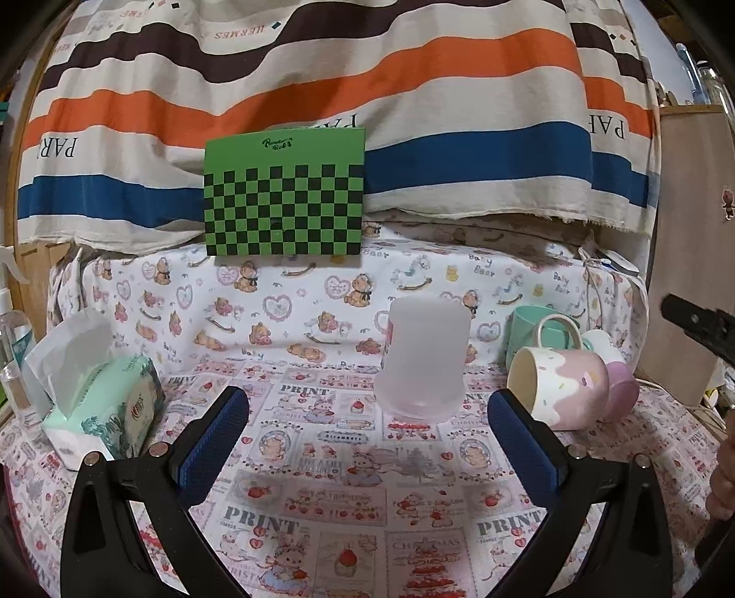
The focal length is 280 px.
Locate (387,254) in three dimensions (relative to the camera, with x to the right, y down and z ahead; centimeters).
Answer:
(2.4, -5.9, 30.7)

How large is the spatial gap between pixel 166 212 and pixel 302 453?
34.5 cm

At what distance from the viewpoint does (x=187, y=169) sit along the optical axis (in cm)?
29.7

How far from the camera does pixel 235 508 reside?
0.476 ft

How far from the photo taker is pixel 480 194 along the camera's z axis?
12.11 inches

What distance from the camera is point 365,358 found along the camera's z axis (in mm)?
346

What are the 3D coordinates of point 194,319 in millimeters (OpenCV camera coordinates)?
(-218, 14, 312)

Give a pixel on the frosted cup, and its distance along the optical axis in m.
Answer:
(423, 359), 0.241 m

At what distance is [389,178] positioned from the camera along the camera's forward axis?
1.137 ft

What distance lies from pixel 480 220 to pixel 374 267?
222mm

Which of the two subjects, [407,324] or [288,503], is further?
[407,324]

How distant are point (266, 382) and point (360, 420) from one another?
12.1 cm

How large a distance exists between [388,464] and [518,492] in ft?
0.362

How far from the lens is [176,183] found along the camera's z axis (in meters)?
0.287

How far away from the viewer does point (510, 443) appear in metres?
0.084

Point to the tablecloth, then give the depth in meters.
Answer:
(321, 496), 0.169 meters

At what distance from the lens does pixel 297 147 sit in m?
0.237

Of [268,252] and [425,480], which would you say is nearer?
[425,480]

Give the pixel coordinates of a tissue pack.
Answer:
(104,405)

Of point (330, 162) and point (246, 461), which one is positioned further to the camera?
point (330, 162)
